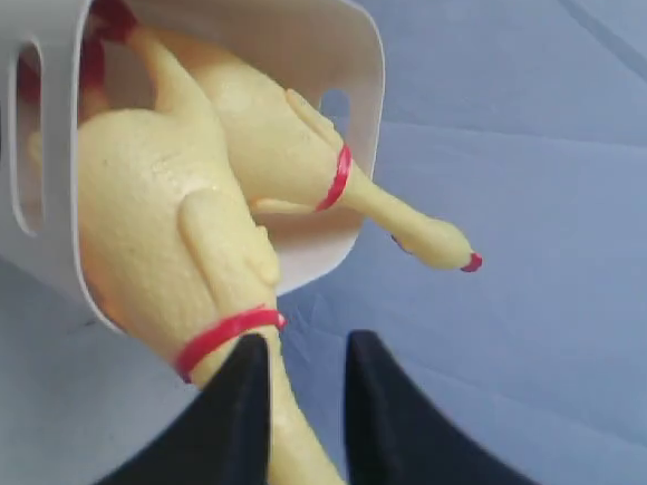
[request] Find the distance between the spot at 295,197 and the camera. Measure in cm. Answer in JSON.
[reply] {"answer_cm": 35.5}
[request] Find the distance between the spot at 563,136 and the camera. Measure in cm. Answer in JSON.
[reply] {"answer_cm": 49.8}
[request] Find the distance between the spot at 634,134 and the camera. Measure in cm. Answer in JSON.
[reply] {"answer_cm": 46.7}
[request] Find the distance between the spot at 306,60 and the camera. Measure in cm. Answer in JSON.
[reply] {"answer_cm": 40.8}
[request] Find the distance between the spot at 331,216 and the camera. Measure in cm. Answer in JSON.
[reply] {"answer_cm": 42.5}
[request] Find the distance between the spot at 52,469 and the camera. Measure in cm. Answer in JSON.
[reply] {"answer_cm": 40.2}
